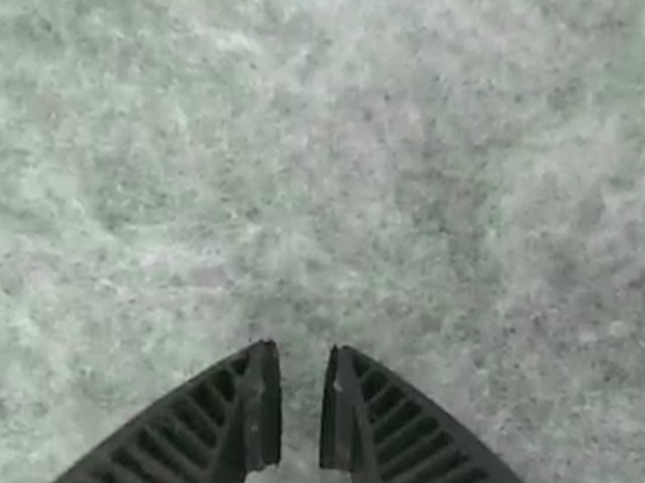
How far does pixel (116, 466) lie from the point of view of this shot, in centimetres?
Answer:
The depth is 9.6 centimetres.
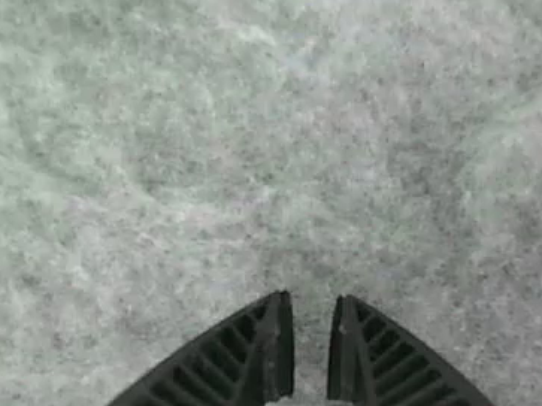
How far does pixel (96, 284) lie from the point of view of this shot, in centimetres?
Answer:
The depth is 13.0 centimetres.
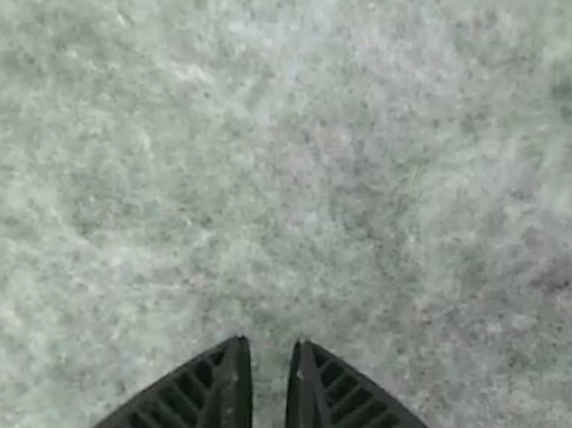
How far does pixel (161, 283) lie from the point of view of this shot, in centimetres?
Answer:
The depth is 12.6 centimetres.
